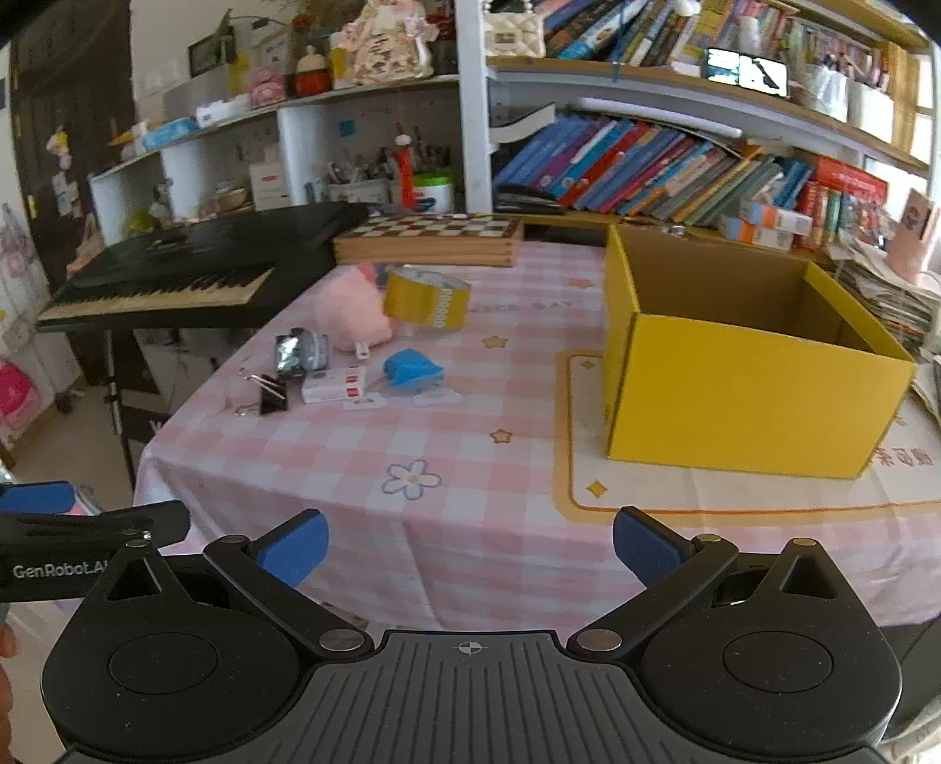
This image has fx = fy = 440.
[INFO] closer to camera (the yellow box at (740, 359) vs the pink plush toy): yellow box
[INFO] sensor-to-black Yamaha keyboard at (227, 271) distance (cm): 65.1
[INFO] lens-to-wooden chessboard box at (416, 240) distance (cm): 60.8
